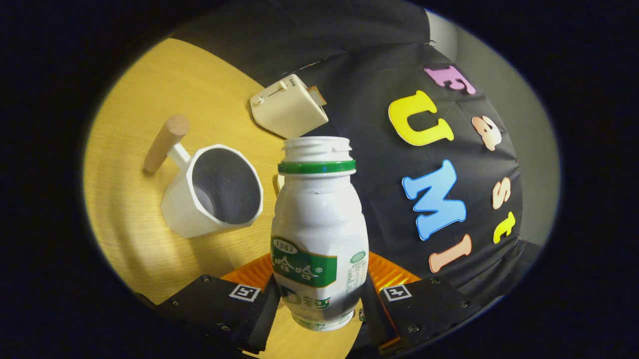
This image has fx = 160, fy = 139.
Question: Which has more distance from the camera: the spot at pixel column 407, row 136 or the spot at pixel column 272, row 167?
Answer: The spot at pixel column 407, row 136

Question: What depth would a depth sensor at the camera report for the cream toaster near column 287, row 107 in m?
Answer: 0.369m

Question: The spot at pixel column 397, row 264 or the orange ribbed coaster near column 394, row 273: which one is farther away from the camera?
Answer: The spot at pixel column 397, row 264

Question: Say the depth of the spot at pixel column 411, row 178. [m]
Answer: 0.664m

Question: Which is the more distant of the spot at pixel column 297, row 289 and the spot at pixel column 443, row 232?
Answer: The spot at pixel column 443, row 232

